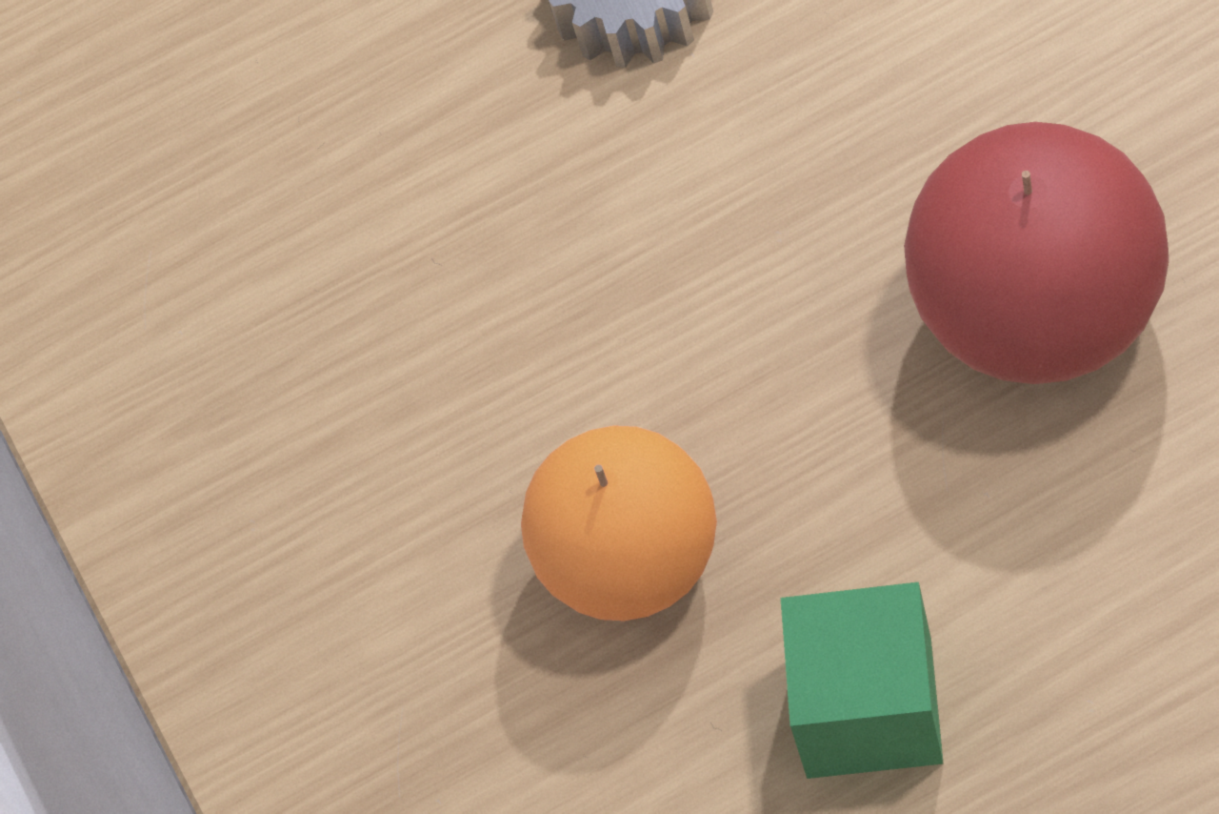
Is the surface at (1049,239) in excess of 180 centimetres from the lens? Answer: no
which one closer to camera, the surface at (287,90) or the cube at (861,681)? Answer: the cube at (861,681)
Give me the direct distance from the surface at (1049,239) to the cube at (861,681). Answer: roughly 14.4 centimetres
